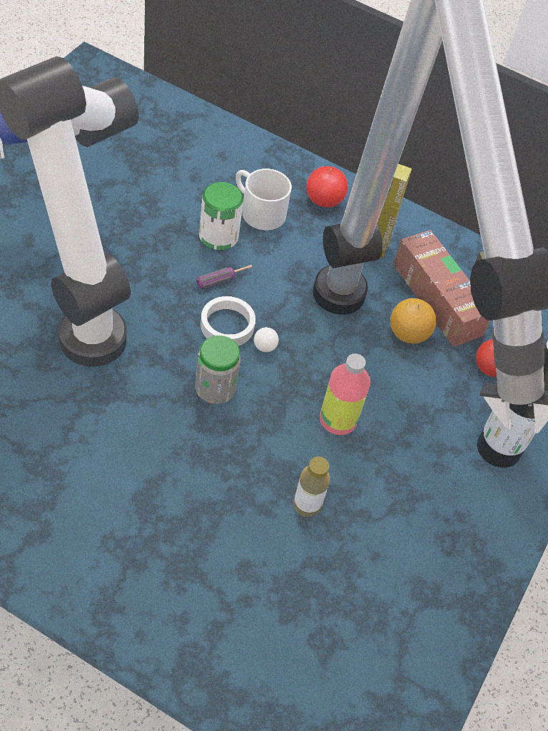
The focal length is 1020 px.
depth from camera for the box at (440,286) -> 181 cm.
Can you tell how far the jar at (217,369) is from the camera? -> 162 cm.
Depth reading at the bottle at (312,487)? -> 152 cm.
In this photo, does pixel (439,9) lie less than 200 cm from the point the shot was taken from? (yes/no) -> Yes.
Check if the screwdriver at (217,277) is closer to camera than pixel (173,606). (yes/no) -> No.
